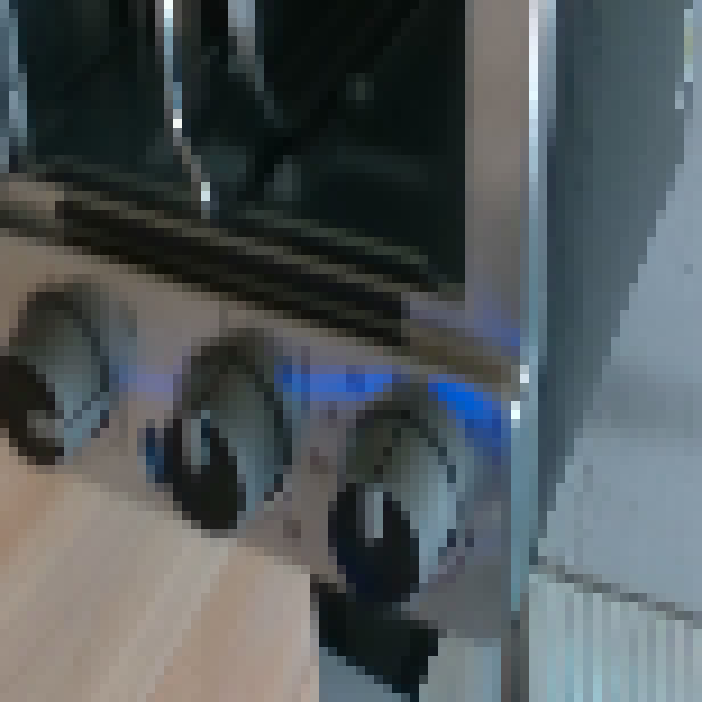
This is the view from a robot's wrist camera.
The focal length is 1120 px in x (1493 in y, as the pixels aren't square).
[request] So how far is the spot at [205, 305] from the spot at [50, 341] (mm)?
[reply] About 52 millimetres, straight-line.
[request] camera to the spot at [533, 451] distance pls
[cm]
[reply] It's roughly 31.7 centimetres from the lens.
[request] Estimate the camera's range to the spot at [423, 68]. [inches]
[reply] Maybe 15.2 inches.
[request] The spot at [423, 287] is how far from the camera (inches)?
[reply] About 12.3 inches from the camera.
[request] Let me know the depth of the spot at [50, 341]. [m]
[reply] Maybe 0.350 metres.
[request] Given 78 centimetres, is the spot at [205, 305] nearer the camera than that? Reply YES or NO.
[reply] YES
